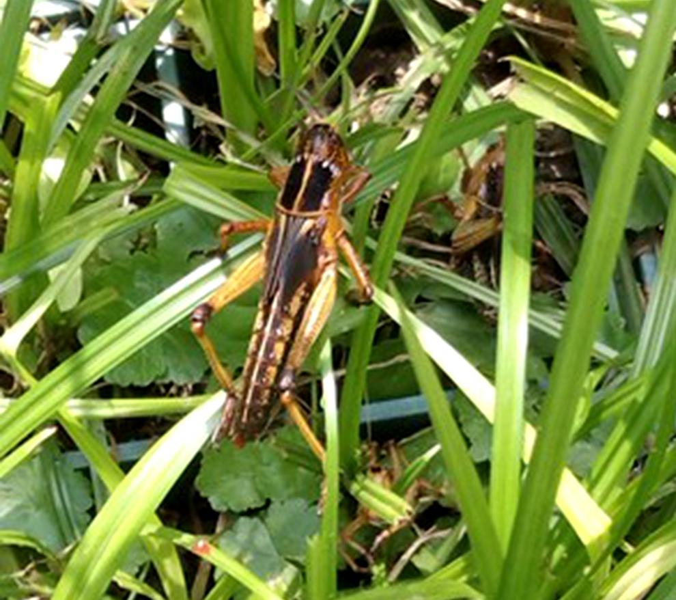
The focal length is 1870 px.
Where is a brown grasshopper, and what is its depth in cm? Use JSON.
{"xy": [289, 283], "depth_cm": 24.2}
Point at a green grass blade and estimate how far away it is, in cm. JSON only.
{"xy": [511, 328], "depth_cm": 22.6}
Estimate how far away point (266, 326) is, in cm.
23.9
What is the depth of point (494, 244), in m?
0.26
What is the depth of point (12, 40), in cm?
22.2
